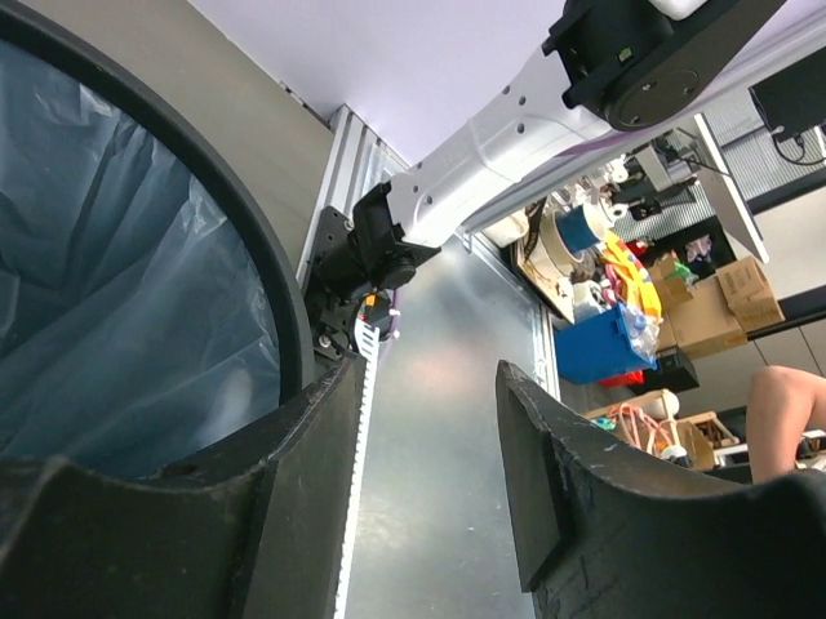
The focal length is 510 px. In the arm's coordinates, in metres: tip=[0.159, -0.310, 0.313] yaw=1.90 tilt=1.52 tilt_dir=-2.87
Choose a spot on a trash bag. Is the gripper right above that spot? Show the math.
Trash bag: at (138, 342)
Spot straight below the gripper: (80, 529)
Error right in the picture ≈ -0.051 m (measured in the arm's xy plane; from this camera angle, the point appears right of the landing spot)
Error up in the picture ≈ 0.034 m
Picture right, in the arm's axes = (cos(yaw), sin(yaw)) = (cos(1.90), sin(1.90)) = (-0.323, 0.946)
Picture up, in the arm's axes = (-sin(yaw), cos(yaw)) = (-0.946, -0.323)
Move = error right × picture right + error up × picture up = -0.051 × (-0.323, 0.946) + 0.034 × (-0.946, -0.323) = (-0.016, -0.059) m
New position = tip + move = (0.159, -0.310) + (-0.016, -0.059) = (0.143, -0.369) m
Length of the move = √((-0.016)² + (-0.059)²) = 0.061 m
Lined up (within 0.02 m)? 0.061 ≥ 0.02, so no
